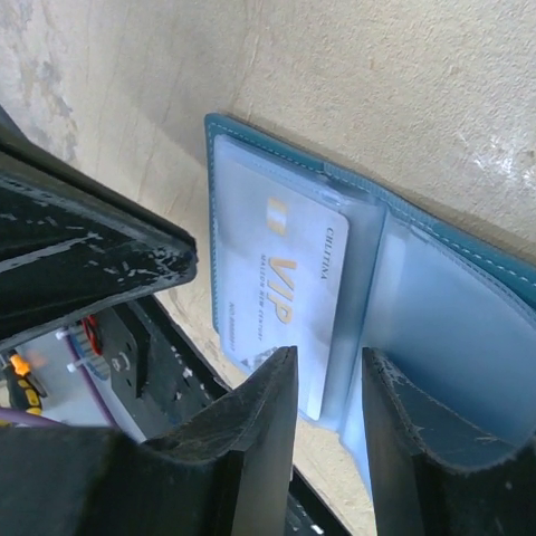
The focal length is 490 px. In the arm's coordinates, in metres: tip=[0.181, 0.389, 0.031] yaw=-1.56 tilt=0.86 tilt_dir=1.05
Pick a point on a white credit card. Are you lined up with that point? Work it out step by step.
White credit card: pixel (280, 233)
Where the gripper would land, going straight down: (348, 349)
Error right in the image: about -0.026 m
Error up in the image: about 0.033 m
Image right, in the arm's axes = (cos(yaw), sin(yaw)) = (cos(-1.56), sin(-1.56)) = (0.011, -1.000)
Image up, in the arm's axes = (-sin(yaw), cos(yaw)) = (1.000, 0.011)
Move = error right * image right + error up * image up = -0.026 * (0.011, -1.000) + 0.033 * (1.000, 0.011) = (0.033, 0.026) m
Target = tip + move = (0.181, 0.389) + (0.033, 0.026) = (0.214, 0.415) m
Length of the move = sqrt(0.033^2 + 0.026^2) = 0.042 m
Lined up (within 0.02 m)? 0.042 >= 0.02, so no
